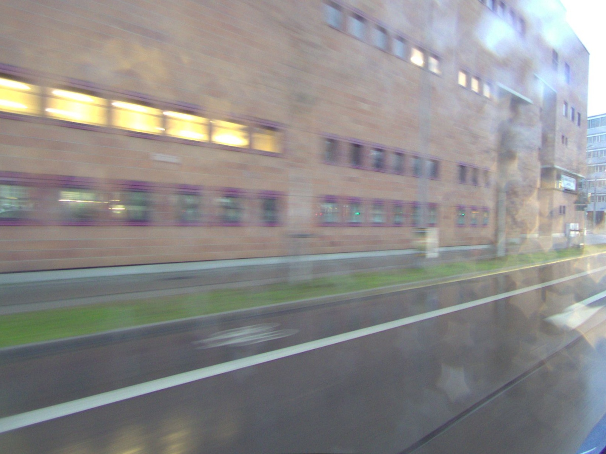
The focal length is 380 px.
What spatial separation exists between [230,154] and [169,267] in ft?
10.7

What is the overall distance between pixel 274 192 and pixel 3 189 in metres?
6.21

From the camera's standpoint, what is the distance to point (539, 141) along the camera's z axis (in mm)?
30391

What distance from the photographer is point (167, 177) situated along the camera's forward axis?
9.42 m

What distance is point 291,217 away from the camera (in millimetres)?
11681

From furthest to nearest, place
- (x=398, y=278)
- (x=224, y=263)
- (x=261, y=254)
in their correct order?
(x=261, y=254) → (x=224, y=263) → (x=398, y=278)

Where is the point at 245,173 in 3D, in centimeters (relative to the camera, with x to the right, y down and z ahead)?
(-162, -145, 1068)

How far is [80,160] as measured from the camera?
27.3 feet

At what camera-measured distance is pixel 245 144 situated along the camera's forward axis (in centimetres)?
1073

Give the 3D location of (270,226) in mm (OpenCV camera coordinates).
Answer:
(-959, -24, 11231)

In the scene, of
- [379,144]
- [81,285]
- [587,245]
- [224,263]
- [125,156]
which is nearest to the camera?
[81,285]

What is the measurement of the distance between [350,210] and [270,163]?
391 centimetres

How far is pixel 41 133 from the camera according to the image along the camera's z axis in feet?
25.9

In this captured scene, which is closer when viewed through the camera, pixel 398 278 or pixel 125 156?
pixel 125 156

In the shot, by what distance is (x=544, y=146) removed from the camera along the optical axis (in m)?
34.5

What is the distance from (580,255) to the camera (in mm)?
17466

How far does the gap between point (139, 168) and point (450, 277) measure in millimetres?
8415

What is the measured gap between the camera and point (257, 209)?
10938 mm

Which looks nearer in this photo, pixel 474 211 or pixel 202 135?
pixel 202 135

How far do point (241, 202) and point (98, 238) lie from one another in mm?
3730

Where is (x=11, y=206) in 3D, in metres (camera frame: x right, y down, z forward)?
(-5.86, -0.41, 7.87)

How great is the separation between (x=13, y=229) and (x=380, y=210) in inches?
432

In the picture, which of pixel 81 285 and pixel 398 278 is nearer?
pixel 81 285
